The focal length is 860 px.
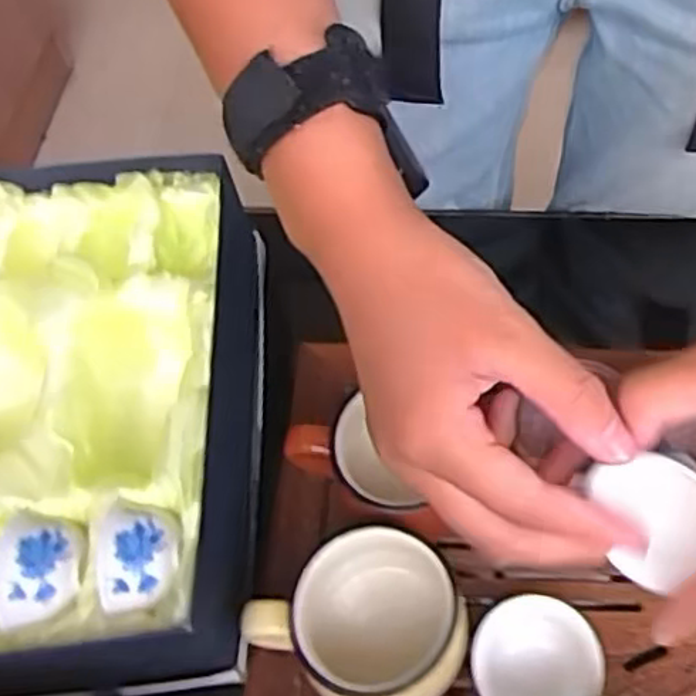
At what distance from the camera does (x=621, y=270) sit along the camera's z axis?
58.4 cm

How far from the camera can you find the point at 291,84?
0.29 m

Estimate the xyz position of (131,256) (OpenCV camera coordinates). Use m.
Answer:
(-0.110, -0.050, 0.467)

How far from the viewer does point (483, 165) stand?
0.54 meters

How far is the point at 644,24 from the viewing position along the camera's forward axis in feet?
1.38

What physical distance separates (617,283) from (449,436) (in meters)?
0.36

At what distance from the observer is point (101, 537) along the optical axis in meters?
0.38

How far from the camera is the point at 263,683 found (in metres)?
0.41

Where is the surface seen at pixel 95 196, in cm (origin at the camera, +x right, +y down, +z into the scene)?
(-13.5, -8.6, 49.1)

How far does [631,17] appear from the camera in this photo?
1.392 ft

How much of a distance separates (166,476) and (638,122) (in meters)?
0.31

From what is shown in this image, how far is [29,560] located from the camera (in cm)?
38.1

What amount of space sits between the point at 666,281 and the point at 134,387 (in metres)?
0.36

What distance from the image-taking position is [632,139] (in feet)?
1.53

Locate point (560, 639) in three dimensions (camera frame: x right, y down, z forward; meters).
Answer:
(0.096, 0.128, 0.386)

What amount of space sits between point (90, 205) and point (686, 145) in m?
0.33
